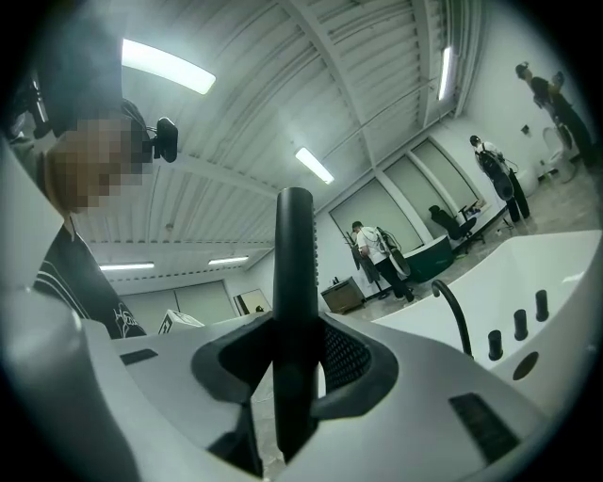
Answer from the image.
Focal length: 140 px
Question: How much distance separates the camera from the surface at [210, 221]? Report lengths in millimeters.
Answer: The surface at [210, 221] sits about 2325 millimeters away.

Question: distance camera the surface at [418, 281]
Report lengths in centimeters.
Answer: Somewhere near 215.6 centimeters.

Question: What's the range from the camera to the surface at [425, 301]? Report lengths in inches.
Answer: 27.5 inches from the camera.

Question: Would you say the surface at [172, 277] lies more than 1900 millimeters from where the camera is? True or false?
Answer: true

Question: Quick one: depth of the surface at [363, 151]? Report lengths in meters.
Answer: 2.483 meters or so.

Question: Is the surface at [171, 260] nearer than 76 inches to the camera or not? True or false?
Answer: false

